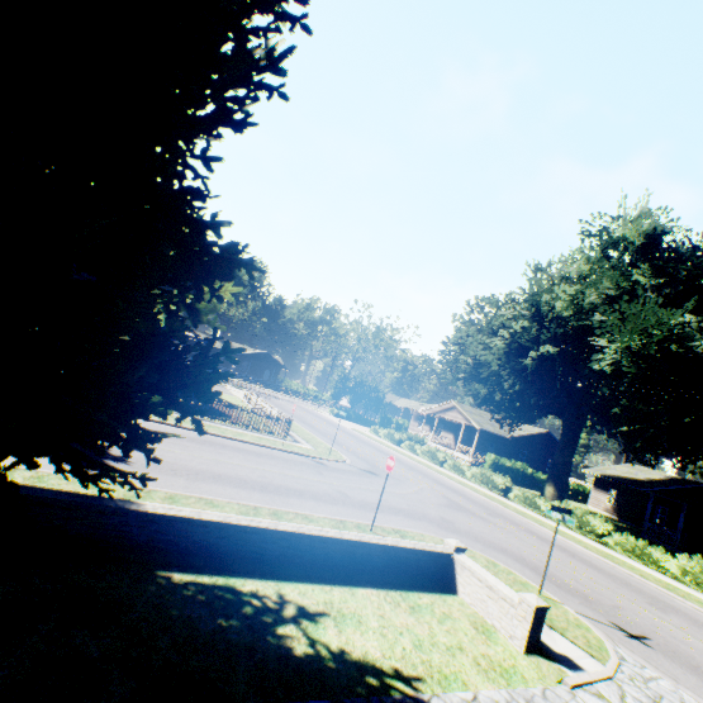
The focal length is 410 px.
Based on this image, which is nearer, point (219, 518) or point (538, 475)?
point (219, 518)

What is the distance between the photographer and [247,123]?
7247 mm

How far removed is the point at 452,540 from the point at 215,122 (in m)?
10.6

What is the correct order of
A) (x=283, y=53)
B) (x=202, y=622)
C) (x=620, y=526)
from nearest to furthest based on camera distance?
(x=202, y=622) → (x=283, y=53) → (x=620, y=526)

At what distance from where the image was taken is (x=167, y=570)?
6994 mm

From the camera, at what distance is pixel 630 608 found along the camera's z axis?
1248 centimetres

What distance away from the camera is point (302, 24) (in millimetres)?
6828

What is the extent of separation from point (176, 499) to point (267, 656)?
5.33 metres

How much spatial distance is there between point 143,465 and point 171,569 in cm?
577

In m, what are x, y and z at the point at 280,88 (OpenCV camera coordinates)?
(-1.17, -4.38, 6.89)

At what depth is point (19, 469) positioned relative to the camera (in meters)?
8.99

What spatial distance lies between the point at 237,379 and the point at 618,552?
59.9 metres

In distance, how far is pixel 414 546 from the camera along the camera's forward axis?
9.64 m

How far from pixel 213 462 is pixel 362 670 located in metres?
10.0

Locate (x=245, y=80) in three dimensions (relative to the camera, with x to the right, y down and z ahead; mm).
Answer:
(-1675, -4270, 6560)

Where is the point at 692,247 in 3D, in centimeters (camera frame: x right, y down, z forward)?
(2279, -686, 2639)

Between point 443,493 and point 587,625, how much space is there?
13.1m

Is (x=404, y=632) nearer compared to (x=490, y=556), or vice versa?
(x=404, y=632)

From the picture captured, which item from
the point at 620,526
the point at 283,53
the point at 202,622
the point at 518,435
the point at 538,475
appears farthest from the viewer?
the point at 518,435

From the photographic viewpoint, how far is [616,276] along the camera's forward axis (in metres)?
27.7

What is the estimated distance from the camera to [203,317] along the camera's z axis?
304 inches

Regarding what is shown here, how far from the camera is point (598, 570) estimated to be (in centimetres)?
1612

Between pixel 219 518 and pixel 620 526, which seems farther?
pixel 620 526
